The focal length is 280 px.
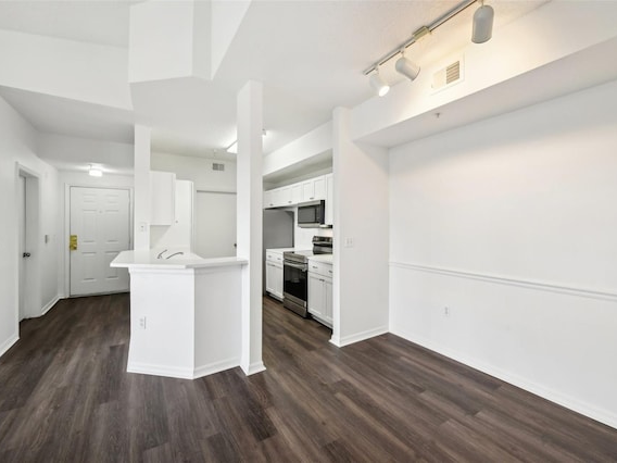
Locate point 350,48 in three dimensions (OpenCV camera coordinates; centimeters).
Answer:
(33, -140, 215)

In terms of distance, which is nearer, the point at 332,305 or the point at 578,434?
the point at 578,434

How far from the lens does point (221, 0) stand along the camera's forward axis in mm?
2358

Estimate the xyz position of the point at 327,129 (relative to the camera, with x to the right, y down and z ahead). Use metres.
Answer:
(0.26, -1.36, 3.76)

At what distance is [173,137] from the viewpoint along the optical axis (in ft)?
14.3

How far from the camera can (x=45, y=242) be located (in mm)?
4667

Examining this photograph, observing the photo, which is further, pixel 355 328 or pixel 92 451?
pixel 355 328

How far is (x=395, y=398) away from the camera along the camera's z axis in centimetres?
224

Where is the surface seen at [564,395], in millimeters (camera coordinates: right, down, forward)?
(1982, 1264, 2112)

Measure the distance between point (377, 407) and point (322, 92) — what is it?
9.51 feet

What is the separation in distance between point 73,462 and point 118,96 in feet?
10.9

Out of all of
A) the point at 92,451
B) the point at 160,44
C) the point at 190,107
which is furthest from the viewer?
the point at 190,107

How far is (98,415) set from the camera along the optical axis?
81.7 inches

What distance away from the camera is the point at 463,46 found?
2144 mm

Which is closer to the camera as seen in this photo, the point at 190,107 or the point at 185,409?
the point at 185,409

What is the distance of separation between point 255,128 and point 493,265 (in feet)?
8.47

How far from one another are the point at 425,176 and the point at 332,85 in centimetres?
142

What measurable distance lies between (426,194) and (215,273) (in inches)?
95.1

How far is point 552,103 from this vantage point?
2.17 meters

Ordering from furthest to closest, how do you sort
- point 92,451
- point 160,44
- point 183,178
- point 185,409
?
point 183,178, point 160,44, point 185,409, point 92,451

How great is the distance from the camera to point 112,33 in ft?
9.62

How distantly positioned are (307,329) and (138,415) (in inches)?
81.3

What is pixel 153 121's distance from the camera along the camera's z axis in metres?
3.68
